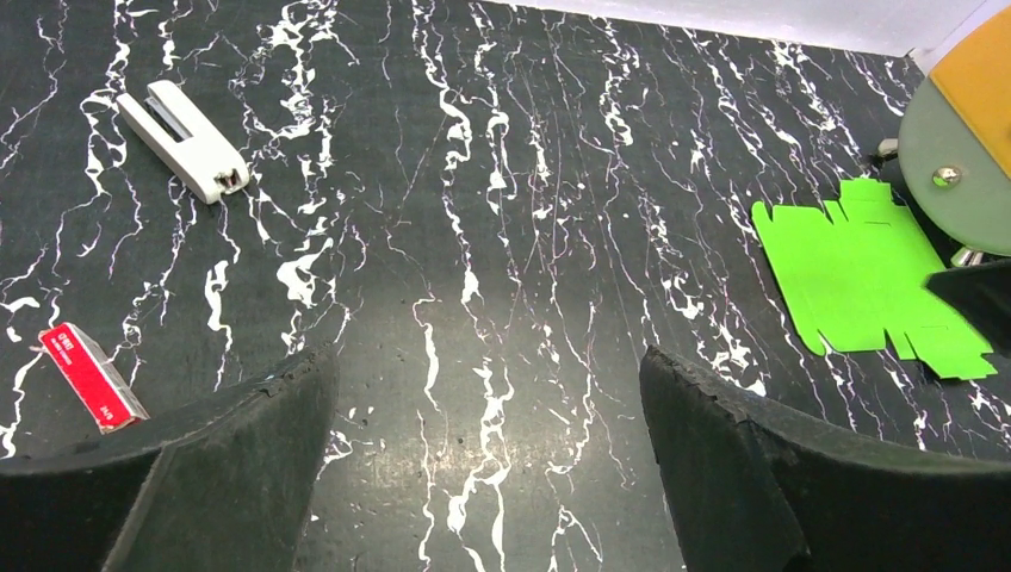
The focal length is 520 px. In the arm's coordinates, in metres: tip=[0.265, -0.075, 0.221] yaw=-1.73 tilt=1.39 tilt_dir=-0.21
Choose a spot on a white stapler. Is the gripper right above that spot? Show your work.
White stapler: pixel (205, 161)
Going straight down, the gripper lands at: (409, 474)
Gap right in the picture ≈ -0.163 m
Gap up in the picture ≈ 0.199 m
Picture right, in the arm's axes = (cos(yaw), sin(yaw)) = (cos(-1.73), sin(-1.73)) = (-0.159, -0.987)
Picture up, in the arm's axes = (-sin(yaw), cos(yaw)) = (0.987, -0.159)
Move = gap right × picture right + gap up × picture up = -0.163 × (-0.159, -0.987) + 0.199 × (0.987, -0.159) = (0.222, 0.129) m
Goal = tip + move = (0.265, -0.075) + (0.222, 0.129) = (0.487, 0.054) m
Distance to move = √(0.222² + 0.129²) = 0.257 m
Lined up (within 0.02 m)? 0.257 ≥ 0.02, so no
